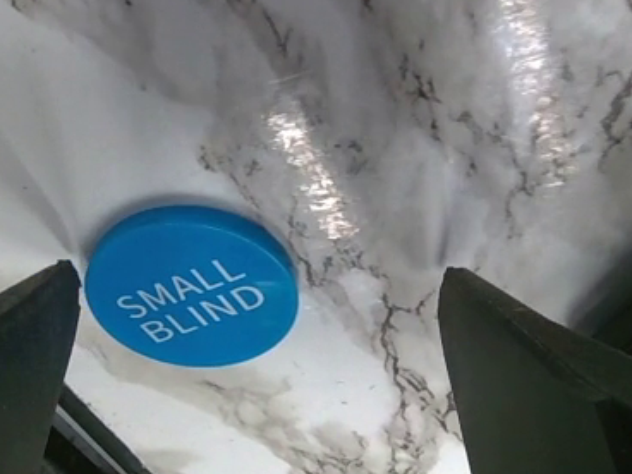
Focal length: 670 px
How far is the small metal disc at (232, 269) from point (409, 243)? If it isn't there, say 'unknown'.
unknown
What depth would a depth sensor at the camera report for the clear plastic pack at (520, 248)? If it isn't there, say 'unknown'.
unknown
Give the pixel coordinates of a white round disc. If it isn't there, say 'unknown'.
unknown
